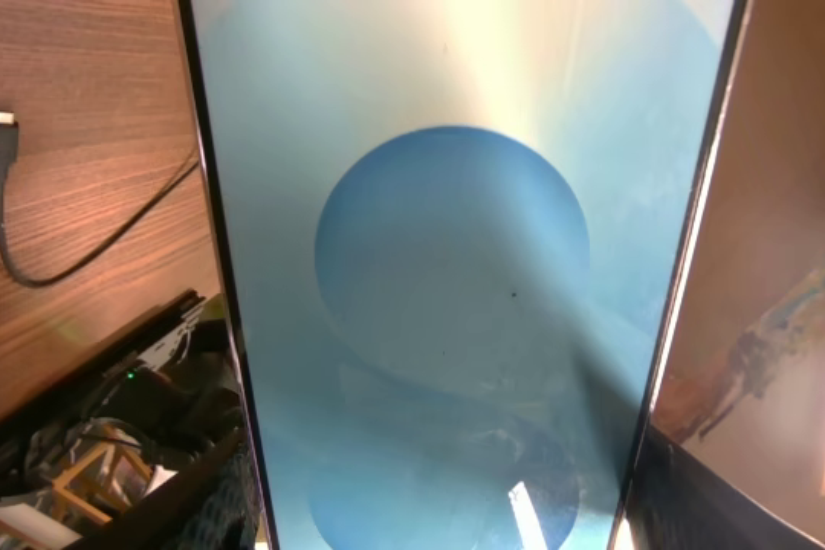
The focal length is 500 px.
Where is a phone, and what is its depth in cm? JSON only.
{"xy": [459, 152], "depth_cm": 7.3}
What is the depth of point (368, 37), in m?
0.067
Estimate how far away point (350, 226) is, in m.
0.077
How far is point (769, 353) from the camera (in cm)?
238.3
